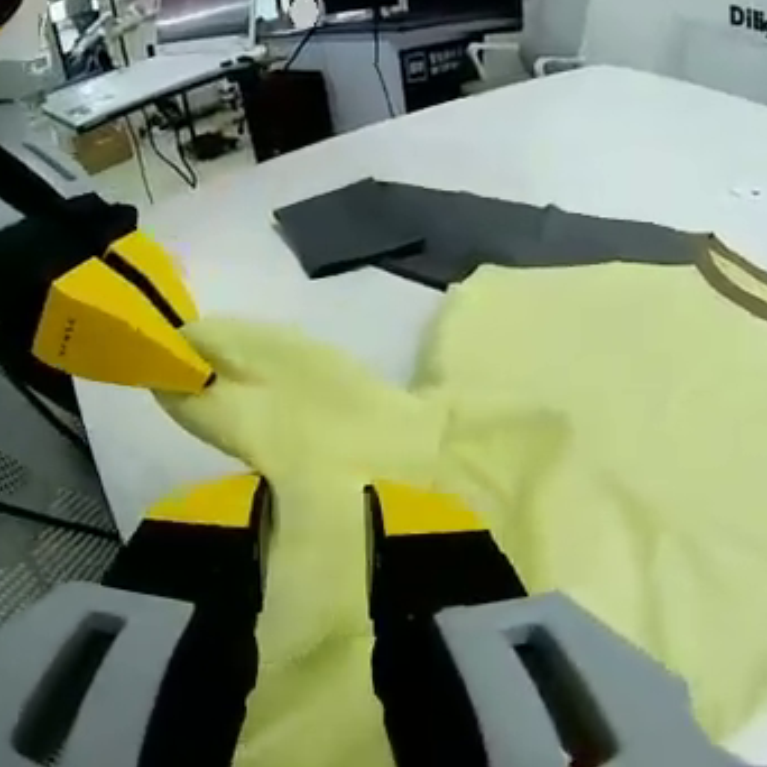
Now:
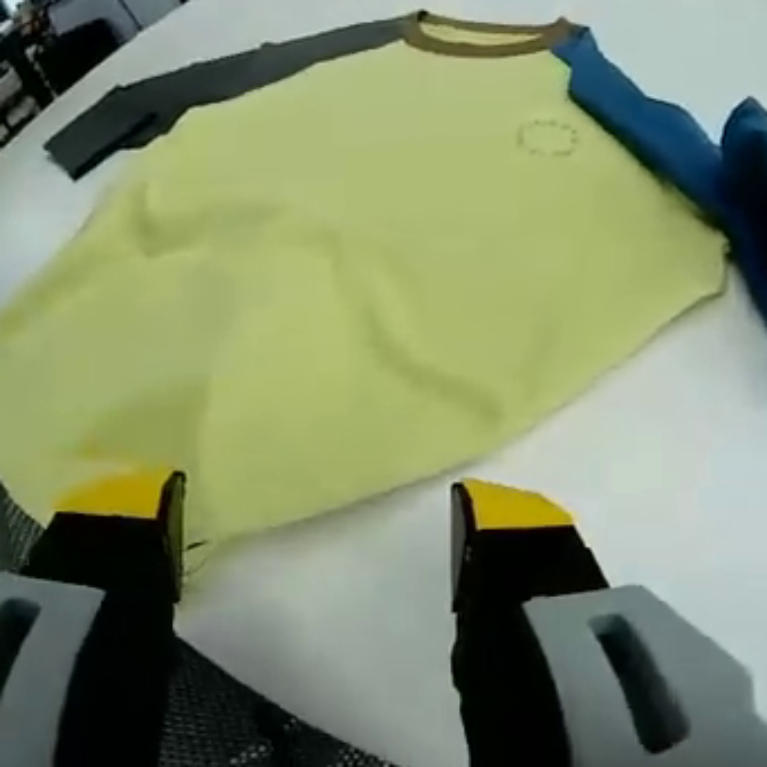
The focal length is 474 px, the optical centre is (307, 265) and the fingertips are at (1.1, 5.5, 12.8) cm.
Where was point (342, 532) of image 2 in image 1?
out of view
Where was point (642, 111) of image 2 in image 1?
out of view
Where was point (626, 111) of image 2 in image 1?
out of view
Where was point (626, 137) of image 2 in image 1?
out of view
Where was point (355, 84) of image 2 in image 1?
[648, 301]
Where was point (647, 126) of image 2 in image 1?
out of view
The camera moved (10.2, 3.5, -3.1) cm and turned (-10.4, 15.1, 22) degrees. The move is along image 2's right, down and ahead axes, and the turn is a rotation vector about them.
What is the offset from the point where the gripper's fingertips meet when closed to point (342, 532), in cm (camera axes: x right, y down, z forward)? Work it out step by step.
Same point in image 1: out of view, so can't triangulate
Depth ≈ 13.3 cm
Right of the camera ≈ 1.1 cm
Down from the camera ≈ 8.5 cm
Offset = (right, down, depth) − fingertips = (1.1, 8.5, 13.3) − (1.1, 5.5, 12.8) = (0.0, 3.0, 0.5) cm
Would closing now pinch that exact spot? no
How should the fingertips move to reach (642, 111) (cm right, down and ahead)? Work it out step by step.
Same point in image 1: out of view, so can't triangulate
Depth ≈ 20.0 cm
Right of the camera ≈ 18.2 cm
Down from the camera ≈ -8.4 cm
Offset = (right, down, depth) − fingertips = (18.2, -8.4, 20.0) − (1.1, 5.5, 12.8) = (17.1, -13.9, 7.2) cm
Would closing now pinch that exact spot? no
